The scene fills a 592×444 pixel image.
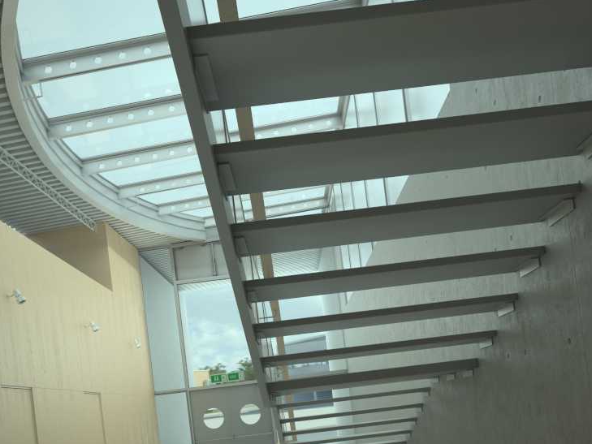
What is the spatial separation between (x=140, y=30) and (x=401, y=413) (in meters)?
5.53

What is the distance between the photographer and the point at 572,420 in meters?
3.21

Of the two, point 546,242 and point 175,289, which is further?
point 175,289

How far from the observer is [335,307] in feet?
55.1

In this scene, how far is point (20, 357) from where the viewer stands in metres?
8.54

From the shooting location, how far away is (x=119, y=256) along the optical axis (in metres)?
15.0

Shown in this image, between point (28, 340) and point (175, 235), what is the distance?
24.4 ft

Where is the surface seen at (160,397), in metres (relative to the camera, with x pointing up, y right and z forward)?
(-4.15, -3.29, 16.22)

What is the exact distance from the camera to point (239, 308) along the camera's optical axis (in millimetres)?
3522

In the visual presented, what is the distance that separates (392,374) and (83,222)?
9816 mm

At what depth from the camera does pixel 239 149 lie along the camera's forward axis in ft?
8.61

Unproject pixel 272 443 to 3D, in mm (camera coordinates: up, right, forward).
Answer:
(-5254, -575, 15976)

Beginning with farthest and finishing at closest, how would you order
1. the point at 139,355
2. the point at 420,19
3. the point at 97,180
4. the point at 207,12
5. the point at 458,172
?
the point at 139,355 > the point at 97,180 > the point at 207,12 > the point at 458,172 > the point at 420,19

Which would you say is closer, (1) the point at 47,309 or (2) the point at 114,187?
(1) the point at 47,309

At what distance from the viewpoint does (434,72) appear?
2.59 meters

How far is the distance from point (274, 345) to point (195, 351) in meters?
1.92

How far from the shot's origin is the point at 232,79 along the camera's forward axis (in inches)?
96.7

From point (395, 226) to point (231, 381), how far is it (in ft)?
45.0

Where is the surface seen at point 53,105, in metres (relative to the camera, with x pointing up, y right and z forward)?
(1.52, -3.33, 10.19)

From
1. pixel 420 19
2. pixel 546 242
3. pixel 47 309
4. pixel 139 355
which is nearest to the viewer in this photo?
pixel 420 19

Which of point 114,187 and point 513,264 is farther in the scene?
point 114,187

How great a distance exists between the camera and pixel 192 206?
15661 mm

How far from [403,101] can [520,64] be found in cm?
451
